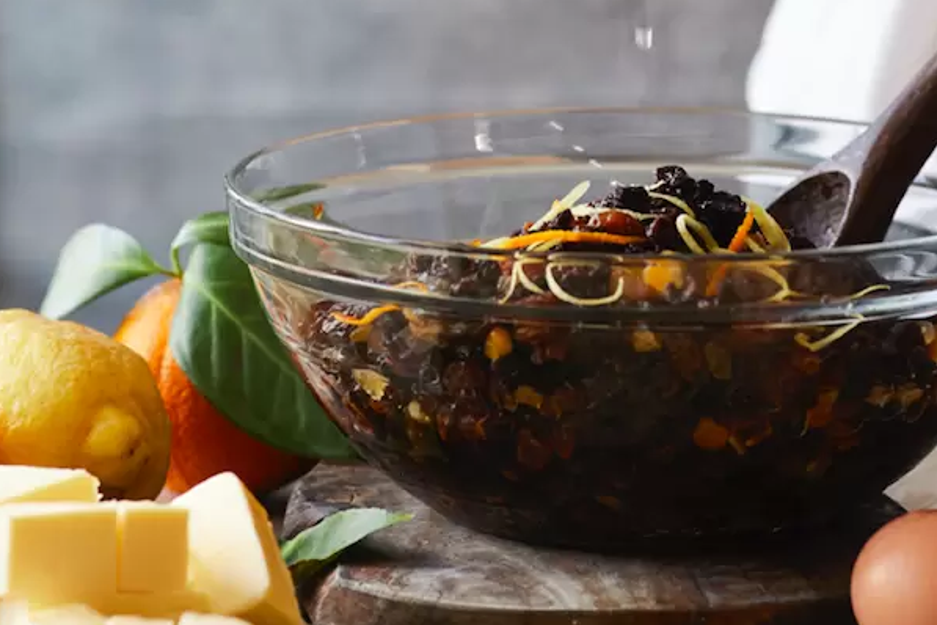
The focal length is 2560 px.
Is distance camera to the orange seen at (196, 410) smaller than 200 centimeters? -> yes
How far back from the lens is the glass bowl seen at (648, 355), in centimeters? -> 67.9 centimeters
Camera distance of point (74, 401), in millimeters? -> 733 millimeters
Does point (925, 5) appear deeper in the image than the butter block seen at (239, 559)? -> yes
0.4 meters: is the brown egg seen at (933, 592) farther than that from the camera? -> yes
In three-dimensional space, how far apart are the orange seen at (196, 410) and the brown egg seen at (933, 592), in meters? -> 0.258 meters
